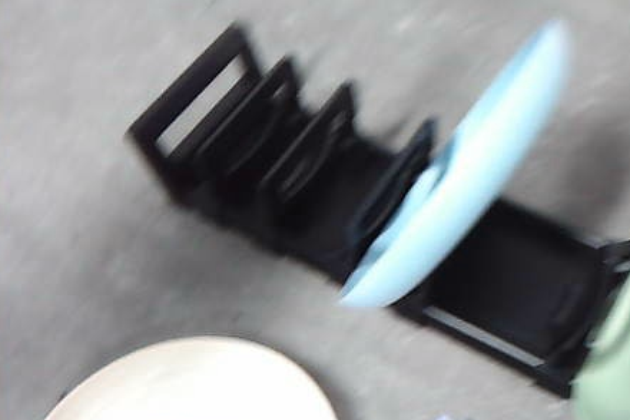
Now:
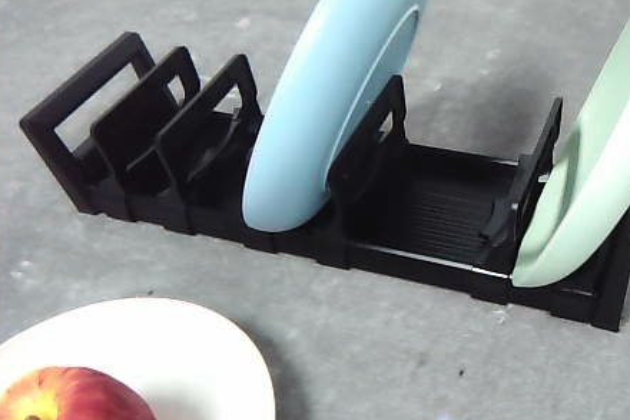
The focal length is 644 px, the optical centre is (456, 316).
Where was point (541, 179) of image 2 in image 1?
[620, 269]
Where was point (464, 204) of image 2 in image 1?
[541, 275]
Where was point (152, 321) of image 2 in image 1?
[239, 364]
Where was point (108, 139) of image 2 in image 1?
[207, 163]
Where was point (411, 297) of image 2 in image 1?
[476, 372]
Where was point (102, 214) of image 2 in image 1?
[194, 212]
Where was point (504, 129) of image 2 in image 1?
[597, 184]
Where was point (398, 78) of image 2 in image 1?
hidden
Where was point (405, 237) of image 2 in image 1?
[479, 304]
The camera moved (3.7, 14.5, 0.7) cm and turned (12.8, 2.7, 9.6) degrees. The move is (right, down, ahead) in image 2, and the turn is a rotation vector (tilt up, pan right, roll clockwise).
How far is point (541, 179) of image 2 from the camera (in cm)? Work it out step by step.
In image 1: (620, 269)
Lens distortion: small
With the camera's turn undone = (620, 269) rotated by (-12.8, -2.7, -9.6) degrees = (591, 389)
Parallax in y = 389 − 179 = 210 px
Pixels from centre = 389 − 316 = 73 px
Depth = (focal length × move down − pixels from centre × move ahead) ÷ parallax = (644 × 14.5 − 73 × 0.7) ÷ 210 = (9338 − 51.1) ÷ 210 = 9286.9 ÷ 210 = 44.2 cm
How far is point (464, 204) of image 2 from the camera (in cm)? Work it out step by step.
In image 1: (541, 275)
Lens distortion: small
With the camera's turn undone = (541, 275) rotated by (-12.8, -2.7, -9.6) degrees = (515, 408)
Parallax in y = 408 − 204 = 204 px
Pixels from centre = 408 − 316 = 92 px
Depth = (focal length × move down − pixels from centre × move ahead) ÷ parallax = (644 × 14.5 − 92 × 0.7) ÷ 204 = (9338 − 64.4) ÷ 204 = 9273.6 ÷ 204 = 45.5 cm
